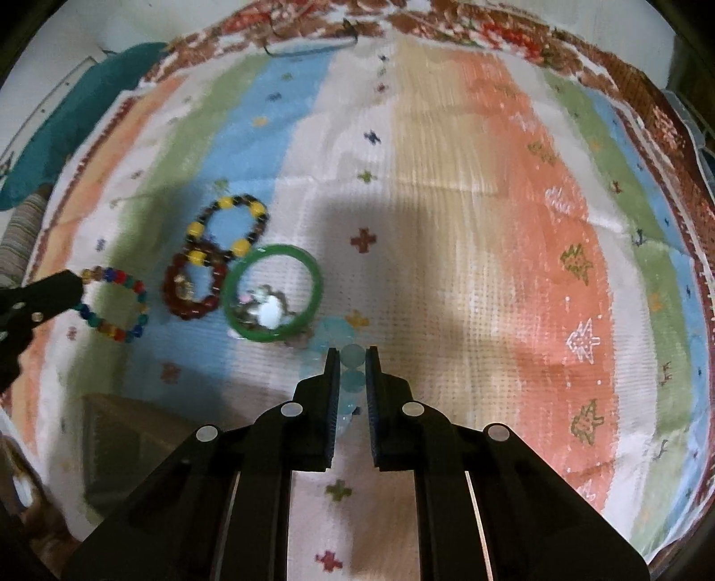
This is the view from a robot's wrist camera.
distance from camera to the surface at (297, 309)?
183 millimetres.
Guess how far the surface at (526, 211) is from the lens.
198 millimetres.
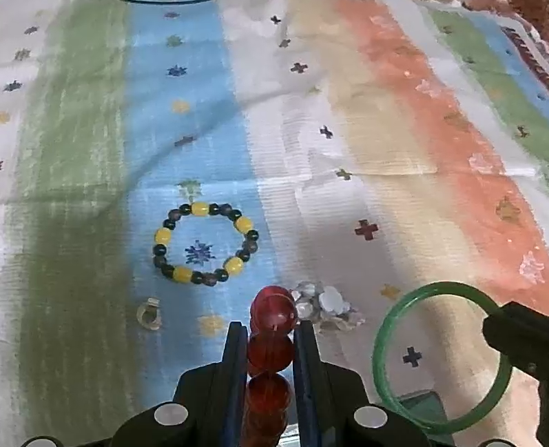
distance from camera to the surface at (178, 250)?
321 millimetres.
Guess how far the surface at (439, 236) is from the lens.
374 millimetres.
